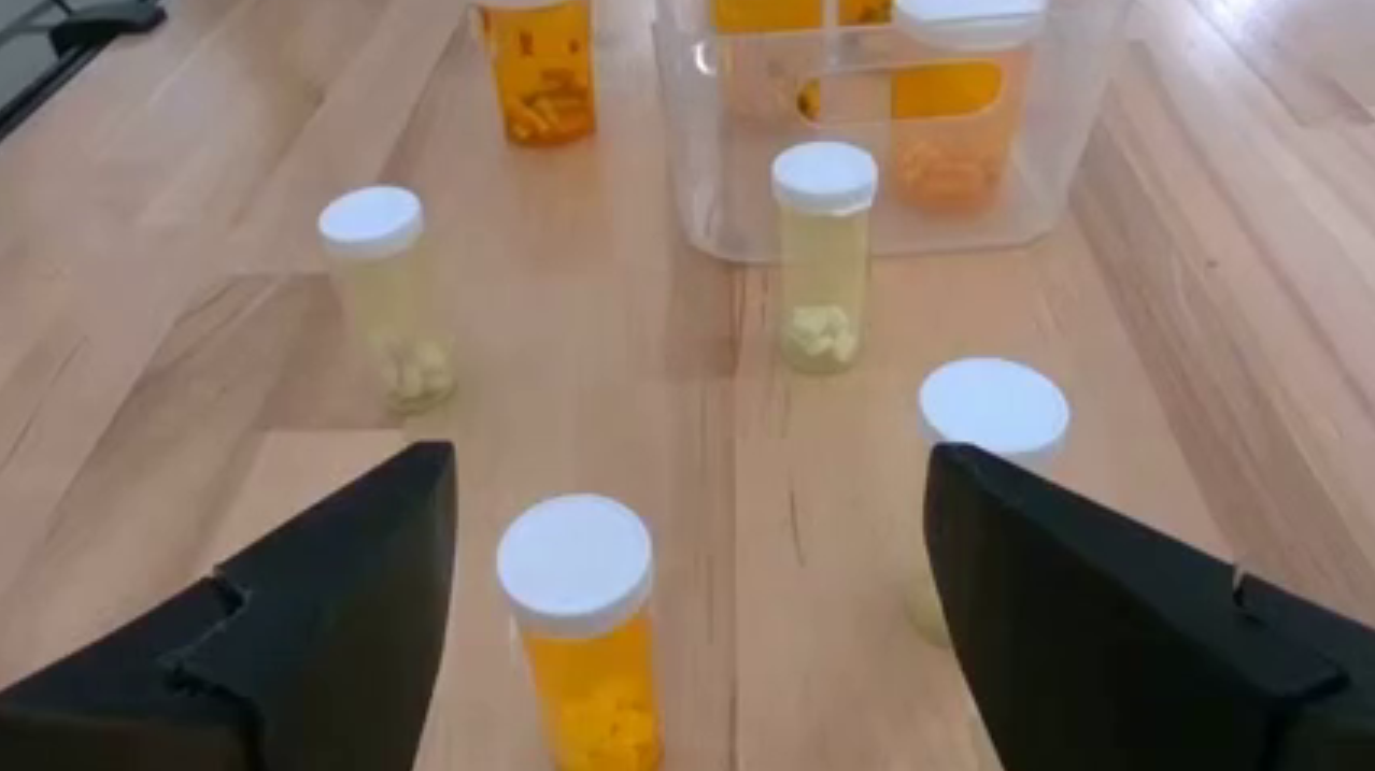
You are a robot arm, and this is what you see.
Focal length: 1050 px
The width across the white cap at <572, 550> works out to 2.4 centimeters.
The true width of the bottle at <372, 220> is 2.3 centimeters.
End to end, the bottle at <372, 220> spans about 6.3 centimeters.
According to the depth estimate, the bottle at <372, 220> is 26.4 centimeters from the camera.
